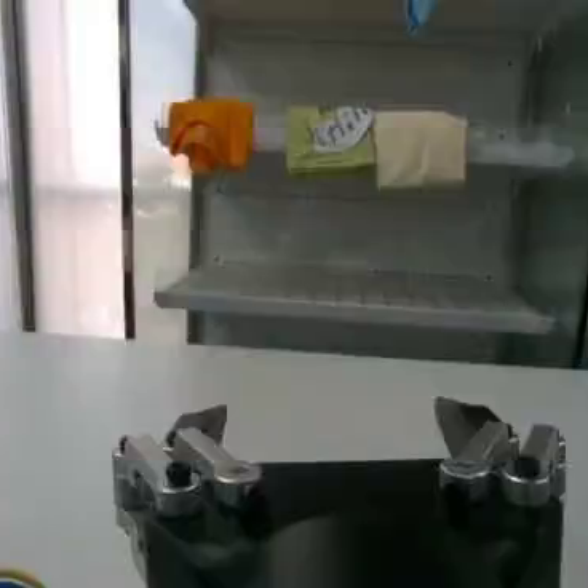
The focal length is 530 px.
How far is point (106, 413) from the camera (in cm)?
47.0
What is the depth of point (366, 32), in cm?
140.6
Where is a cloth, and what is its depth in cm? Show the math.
Location: (421, 138)
Edges: (376, 150), (465, 150)
Size in pixels = 465 - 376 = 89 px
True size ~ 18.8 cm
Distance from the camera = focal length * true size / size in pixels = 530 * 18.8 / 89 = 112.0 cm
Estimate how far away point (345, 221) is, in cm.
151.6
